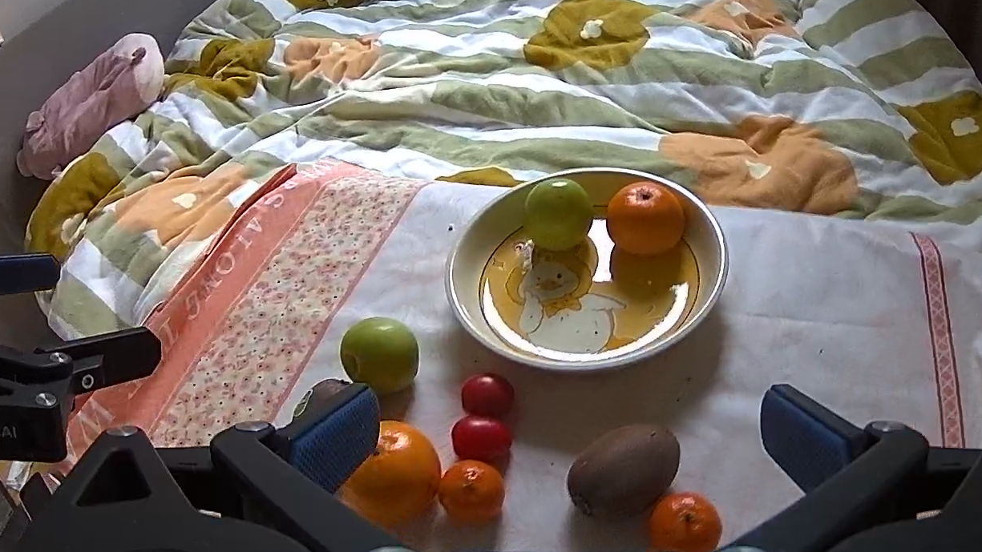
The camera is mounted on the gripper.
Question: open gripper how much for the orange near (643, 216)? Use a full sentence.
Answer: In reality, the orange near (643, 216) is 2.3 inches wide.

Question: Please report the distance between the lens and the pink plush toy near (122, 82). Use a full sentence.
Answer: The camera is separated from the pink plush toy near (122, 82) by 38.4 inches.

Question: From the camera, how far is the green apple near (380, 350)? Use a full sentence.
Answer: From where the picture was taken, the green apple near (380, 350) is about 14.6 inches away.

